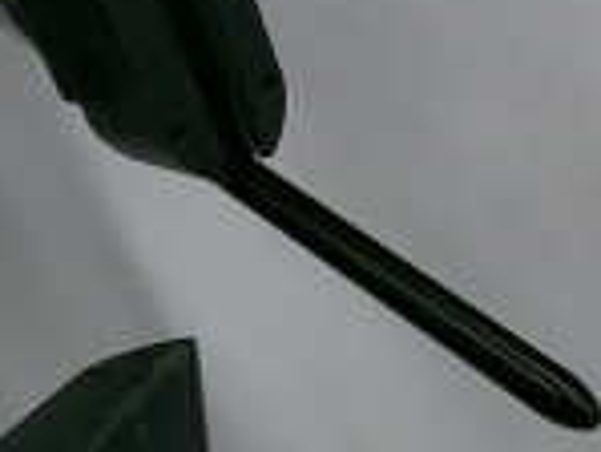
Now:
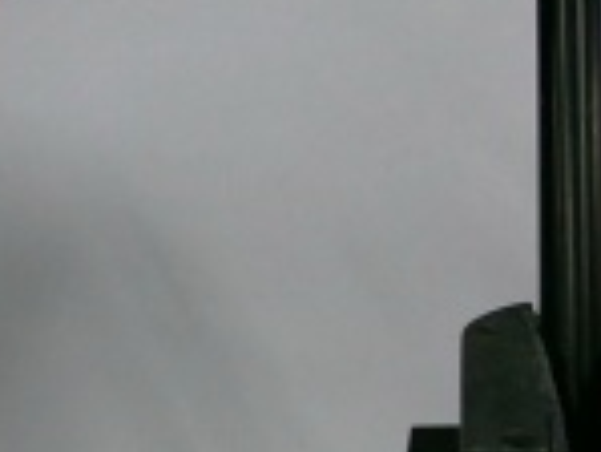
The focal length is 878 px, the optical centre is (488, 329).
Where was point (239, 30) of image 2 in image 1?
out of view
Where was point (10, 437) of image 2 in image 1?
out of view
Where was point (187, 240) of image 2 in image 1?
out of view
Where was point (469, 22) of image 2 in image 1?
out of view
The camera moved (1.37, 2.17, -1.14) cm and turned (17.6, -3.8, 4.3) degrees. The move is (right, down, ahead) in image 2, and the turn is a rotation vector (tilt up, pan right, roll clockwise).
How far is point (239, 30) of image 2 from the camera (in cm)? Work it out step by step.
Same point in image 1: out of view, so can't triangulate
Depth ≈ 41.4 cm
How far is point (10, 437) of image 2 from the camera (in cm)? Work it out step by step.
Same point in image 1: out of view, so can't triangulate
Depth ≈ 23.5 cm
